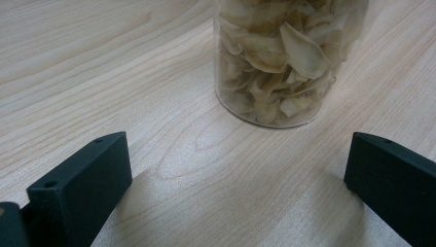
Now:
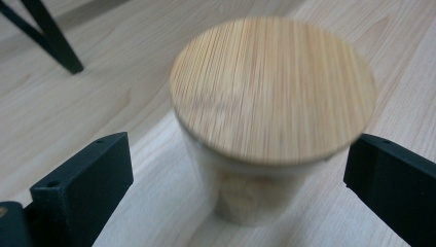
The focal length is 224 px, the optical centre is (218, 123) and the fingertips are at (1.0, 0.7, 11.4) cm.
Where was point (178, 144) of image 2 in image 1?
[196, 55]
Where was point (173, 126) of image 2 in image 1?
[192, 41]
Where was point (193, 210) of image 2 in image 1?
[208, 108]
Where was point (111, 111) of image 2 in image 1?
[130, 25]
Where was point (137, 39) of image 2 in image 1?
out of view
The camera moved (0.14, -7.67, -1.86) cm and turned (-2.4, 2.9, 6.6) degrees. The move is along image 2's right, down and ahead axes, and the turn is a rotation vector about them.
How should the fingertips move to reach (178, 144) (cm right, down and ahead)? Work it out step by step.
Same point in image 1: (196, 55)
Lens distortion: small
With the camera's turn undone = (196, 55) rotated by (2.4, -2.9, -6.6) degrees = (176, 48)
Parallax in y = 48 - 144 = -96 px
Pixels from centre = 48 - 123 = -75 px
Depth = (focal length * move down - pixels from centre * move ahead) / parallax = (224 * (-7.67) - (-75) * (-1.86)) / (-96) = (-1718.08 - 139.5) / (-96) = -1857.58 / (-96) = 19.3 cm
Right of the camera = (x - centre x) * depth / focal length = (178 - 218) * 19.3 / 224 = -3.4 cm
Down from the camera = (y - centre y) * depth / focal length = (144 - 123) * 19.3 / 224 = 1.8 cm
Offset = (right, down, depth) - fingertips = (-3.4, 1.8, 19.3) - (1.0, 0.7, 11.4) = (-4.4, 1.1, 7.9) cm
Between the fingers? no
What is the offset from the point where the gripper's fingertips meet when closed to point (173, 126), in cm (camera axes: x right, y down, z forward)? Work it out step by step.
Same point in image 1: (192, 41)
Lens distortion: small
With the camera's turn undone = (192, 41) rotated by (2.4, -2.9, -6.6) degrees = (170, 34)
Parallax in y = 34 - 126 = -92 px
Pixels from centre = 34 - 123 = -89 px
Depth = (focal length * move down - pixels from centre * move ahead) / parallax = (224 * (-7.67) - (-89) * (-1.86)) / (-92) = (-1718.08 - 165.54) / (-92) = -1883.62 / (-92) = 20.5 cm
Right of the camera = (x - centre x) * depth / focal length = (173 - 218) * 20.5 / 224 = -4.1 cm
Down from the camera = (y - centre y) * depth / focal length = (126 - 123) * 20.5 / 224 = 0.3 cm
Offset = (right, down, depth) - fingertips = (-4.1, 0.3, 20.5) - (1.0, 0.7, 11.4) = (-5.1, -0.4, 9.1) cm
Between the fingers? no
